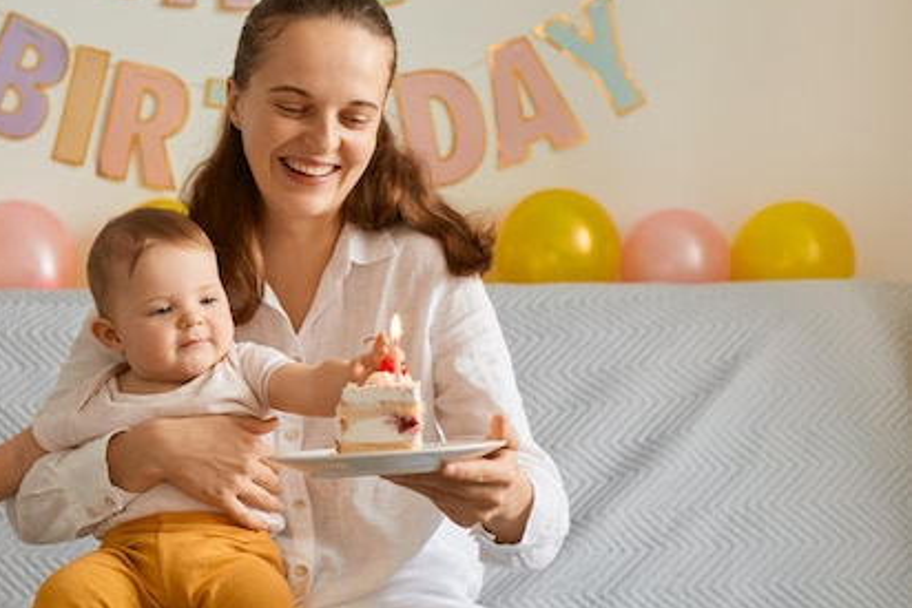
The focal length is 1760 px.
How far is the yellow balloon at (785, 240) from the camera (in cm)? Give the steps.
Edges: (731, 247), (854, 244)
Physical size ≈ 20.5 cm
Size in the image = √((854 - 731)² + (247 - 244)²) = 123 px
Distance = focal length · physical size / size in the image = 1760 · 20.5 / 123 = 293.3 cm
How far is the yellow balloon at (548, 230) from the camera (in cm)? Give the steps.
Edges: (496, 236), (619, 236)
Physical size ≈ 20.3 cm
Size in the image = 619 - 496 = 123 px
Distance = focal length · physical size / size in the image = 1760 · 20.3 / 123 = 290.5 cm
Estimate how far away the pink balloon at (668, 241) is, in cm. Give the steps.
Edges: (622, 246), (729, 246)
Physical size ≈ 18.2 cm
Size in the image = 729 - 622 = 107 px
Distance = focal length · physical size / size in the image = 1760 · 18.2 / 107 = 299.4 cm
